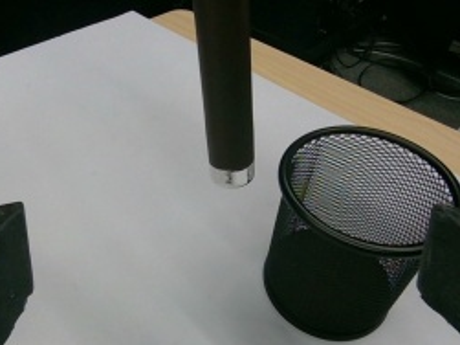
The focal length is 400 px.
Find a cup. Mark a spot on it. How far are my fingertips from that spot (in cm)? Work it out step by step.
Where the fingertips would meet: at (219, 220), depth ≈ 11.2 cm
Cup: at (365, 184), depth ≈ 23.9 cm
Forward = object depth − fingertip depth = 23.9 − 11.2 = 12.7 cm
Right of the fingertips ≈ 9.9 cm
Down from the fingertips ≈ -1.2 cm
Straight-line distance = √(forward² + right² + down²) = √(12.7² + 9.9² + (-1.2)²) = 16.1 cm
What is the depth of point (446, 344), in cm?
24.2
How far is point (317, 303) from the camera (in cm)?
22.6
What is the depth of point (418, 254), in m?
0.171
